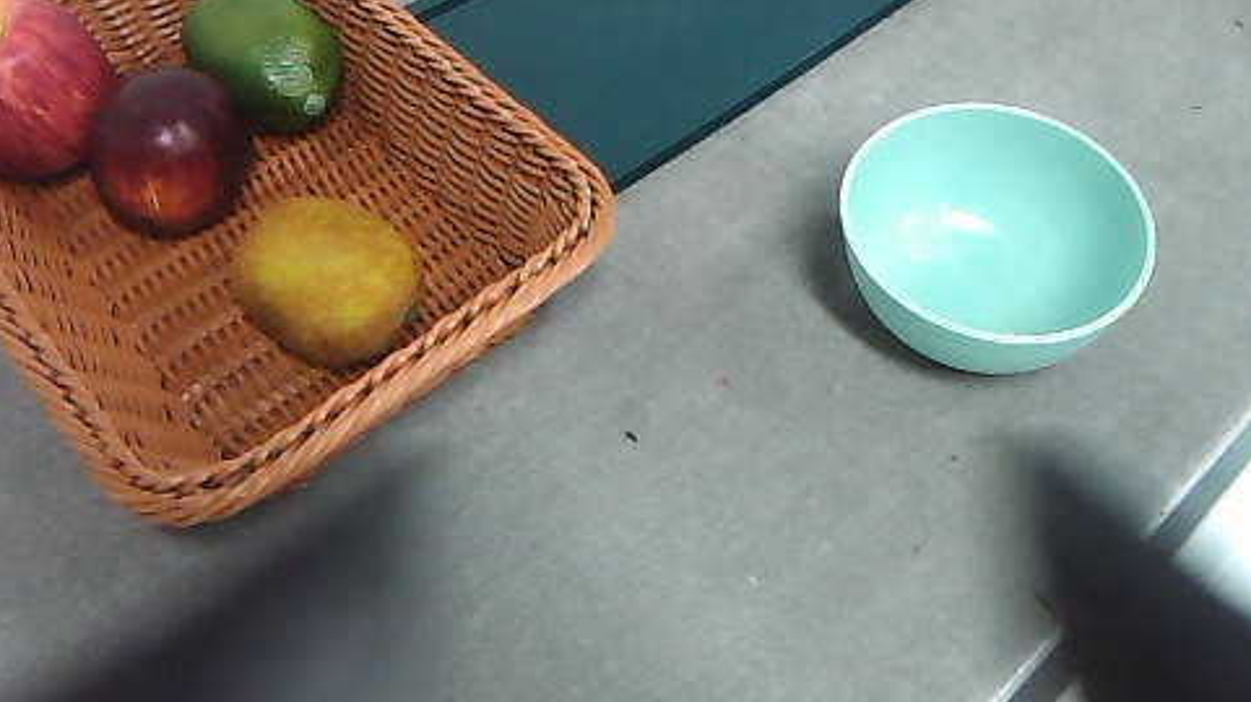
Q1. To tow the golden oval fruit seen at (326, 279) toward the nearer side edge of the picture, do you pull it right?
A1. no

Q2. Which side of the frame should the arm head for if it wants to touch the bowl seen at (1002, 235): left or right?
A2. right

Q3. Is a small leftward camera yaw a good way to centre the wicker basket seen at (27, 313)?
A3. yes

